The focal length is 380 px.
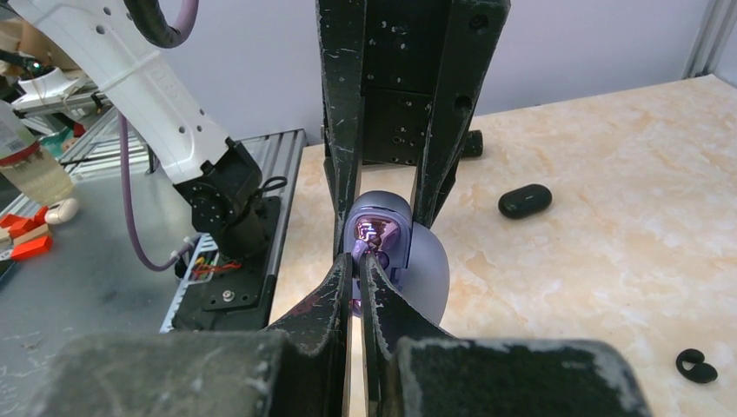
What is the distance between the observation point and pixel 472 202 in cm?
50.3

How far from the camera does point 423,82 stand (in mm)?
181

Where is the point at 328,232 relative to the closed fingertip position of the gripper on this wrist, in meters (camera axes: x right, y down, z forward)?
(-0.050, 0.009, 0.364)

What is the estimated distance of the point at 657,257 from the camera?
38.8 cm

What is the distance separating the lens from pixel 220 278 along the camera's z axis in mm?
474

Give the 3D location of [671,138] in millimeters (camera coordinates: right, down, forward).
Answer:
(425, -102, 521)

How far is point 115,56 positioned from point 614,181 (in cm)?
57.0

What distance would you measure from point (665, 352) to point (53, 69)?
153.6 centimetres

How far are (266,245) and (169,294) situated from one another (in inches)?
5.28

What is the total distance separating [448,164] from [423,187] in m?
0.015

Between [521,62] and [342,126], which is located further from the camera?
[521,62]

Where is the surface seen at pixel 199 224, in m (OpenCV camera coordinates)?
(-0.195, 0.016, 0.432)

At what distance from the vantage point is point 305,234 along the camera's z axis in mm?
519

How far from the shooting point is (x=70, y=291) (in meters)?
0.511

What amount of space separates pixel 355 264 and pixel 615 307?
339 mm

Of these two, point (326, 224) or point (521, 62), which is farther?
point (521, 62)

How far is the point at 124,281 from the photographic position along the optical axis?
0.507 metres

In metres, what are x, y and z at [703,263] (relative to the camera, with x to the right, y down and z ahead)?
(0.337, 0.053, 0.373)

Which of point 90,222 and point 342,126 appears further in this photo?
point 90,222

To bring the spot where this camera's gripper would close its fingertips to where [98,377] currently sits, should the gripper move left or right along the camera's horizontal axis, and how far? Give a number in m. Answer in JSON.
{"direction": "left", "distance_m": 0.019}

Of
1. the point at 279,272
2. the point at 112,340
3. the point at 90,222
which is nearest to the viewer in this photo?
the point at 112,340

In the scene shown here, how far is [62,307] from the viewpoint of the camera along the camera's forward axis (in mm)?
491

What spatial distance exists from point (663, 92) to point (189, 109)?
70.9cm

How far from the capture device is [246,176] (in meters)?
0.435

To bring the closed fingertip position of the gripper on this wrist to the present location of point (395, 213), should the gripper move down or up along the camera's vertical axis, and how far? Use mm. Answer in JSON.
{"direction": "up", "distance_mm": 20}

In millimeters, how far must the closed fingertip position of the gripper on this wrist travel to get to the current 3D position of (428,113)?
89

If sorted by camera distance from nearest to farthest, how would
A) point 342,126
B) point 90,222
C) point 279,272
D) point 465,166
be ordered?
point 342,126
point 279,272
point 465,166
point 90,222
